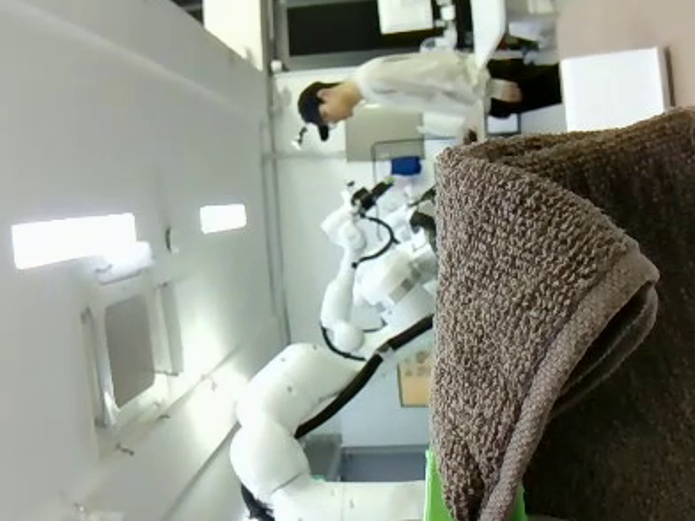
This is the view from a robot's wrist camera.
Estimate how far from the lens point x=587, y=45 is.
1. 83.2 cm
2. 178.0 cm

1

400 cm — is point x=25, y=23 closer than that to the camera?
1. Yes
2. No

1

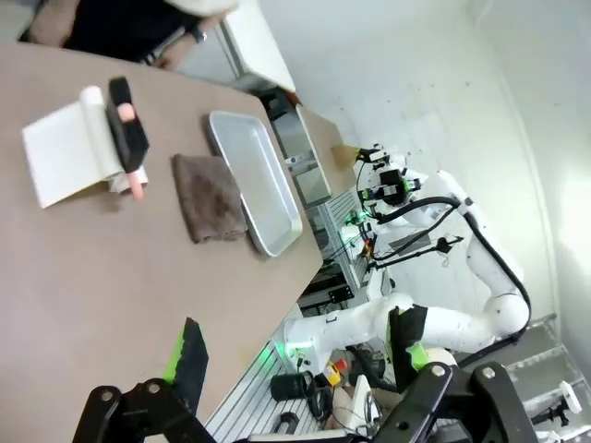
Estimate how far from the lens the table near x=84, y=268 is.
1. 33.5 cm
2. 18.5 cm
3. 10.2 cm

1

30 cm — is the cloth near x=211, y=196 closer than that to the camera?
1. Yes
2. No

2

